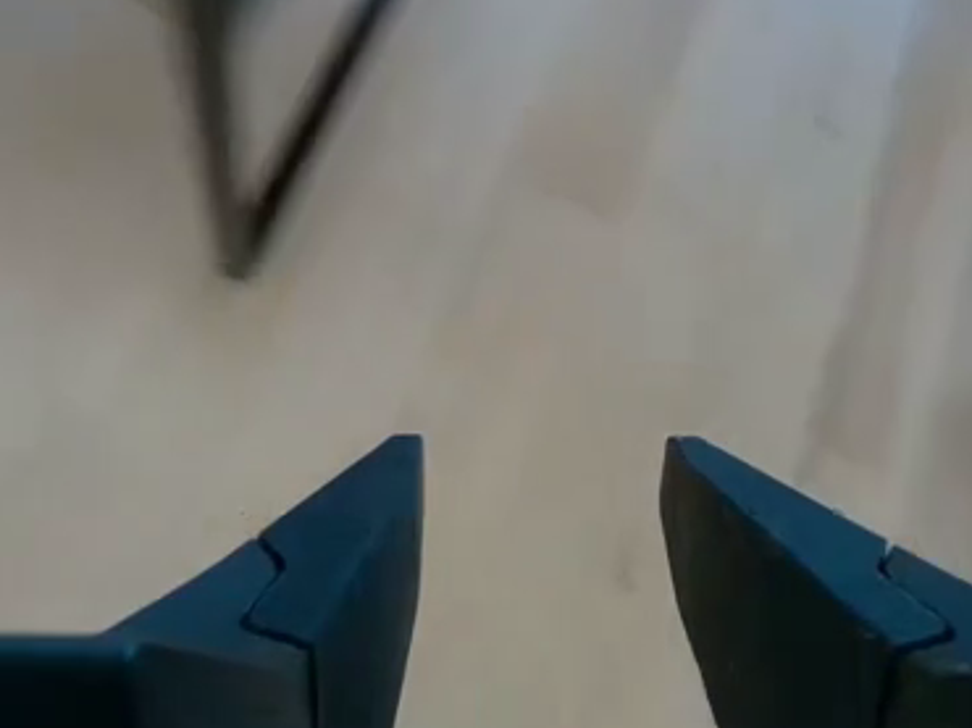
Input: Relative to the claw's center line in the wrist camera, how far up or down is the thin black bar seen at (334, 69)?
Output: Up: 38 mm
Input: How far do the fingertips need to slide left or right to match up with the thin black bar seen at (334, 69)?
Output: Left: 55 mm
Input: How far away along the pointing direction is the thin black bar seen at (334, 69) from the gripper fingertips?
Output: About 211 mm
